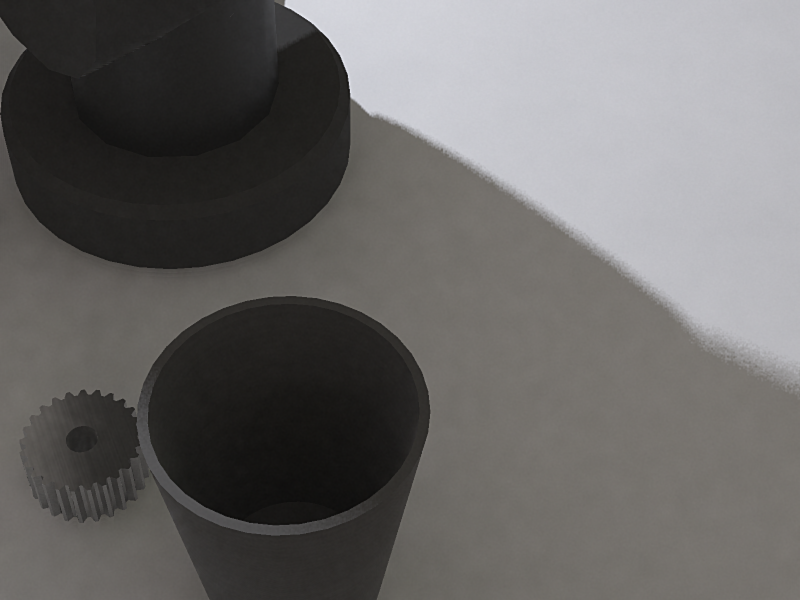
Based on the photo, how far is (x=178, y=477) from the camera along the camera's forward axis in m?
0.424

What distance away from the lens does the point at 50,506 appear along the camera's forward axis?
47.5cm

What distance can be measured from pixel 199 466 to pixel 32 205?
16.6 centimetres

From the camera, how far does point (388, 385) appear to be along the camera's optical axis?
42.2 cm

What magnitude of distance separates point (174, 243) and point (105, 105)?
5.7 centimetres

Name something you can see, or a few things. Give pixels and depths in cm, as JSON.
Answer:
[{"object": "gear", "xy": [84, 456], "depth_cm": 47.2}]

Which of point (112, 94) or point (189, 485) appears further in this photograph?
point (112, 94)

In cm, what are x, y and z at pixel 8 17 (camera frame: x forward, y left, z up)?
(50.5, 13.8, 9.9)

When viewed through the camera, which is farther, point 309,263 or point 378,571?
point 309,263

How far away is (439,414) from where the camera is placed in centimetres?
51.1

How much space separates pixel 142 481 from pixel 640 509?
0.554ft

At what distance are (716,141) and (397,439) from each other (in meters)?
0.248

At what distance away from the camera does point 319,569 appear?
0.395 metres

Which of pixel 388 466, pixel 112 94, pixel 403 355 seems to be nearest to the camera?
pixel 403 355

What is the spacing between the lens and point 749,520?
19.13 inches

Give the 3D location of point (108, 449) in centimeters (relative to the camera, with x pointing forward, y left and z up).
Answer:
(47.4, 9.6, -4.9)

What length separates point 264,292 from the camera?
0.545 metres

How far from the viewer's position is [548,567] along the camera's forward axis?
1.550 feet
